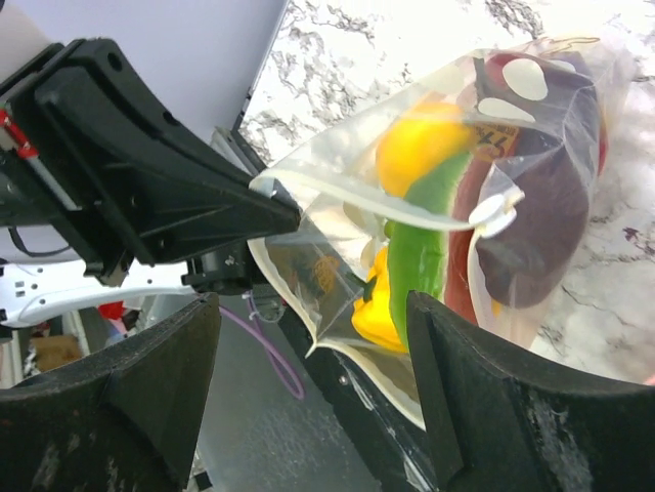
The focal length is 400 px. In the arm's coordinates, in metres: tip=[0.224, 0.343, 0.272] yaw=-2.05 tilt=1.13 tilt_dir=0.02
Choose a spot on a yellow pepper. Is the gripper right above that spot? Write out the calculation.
Yellow pepper: pixel (431, 133)
Where the gripper would land: (545, 280)
Offset right in the picture ≈ 0.013 m, after correcting for the viewing angle (in raw pixels, the point is left of the landing spot)
Offset up in the picture ≈ 0.074 m
Picture right, in the arm's axes = (cos(yaw), sin(yaw)) = (cos(-2.05), sin(-2.05)) = (-0.461, -0.887)
Picture up, in the arm's axes = (-sin(yaw), cos(yaw)) = (0.887, -0.461)
Move = offset right × picture right + offset up × picture up = 0.013 × (-0.461, -0.887) + 0.074 × (0.887, -0.461) = (0.060, -0.046) m
Goal = tip + move = (0.224, 0.343) + (0.060, -0.046) = (0.284, 0.297) m
Length of the move = √(0.060² + (-0.046)²) = 0.076 m
Lined up (within 0.02 m)? 0.076 ≥ 0.02, so no
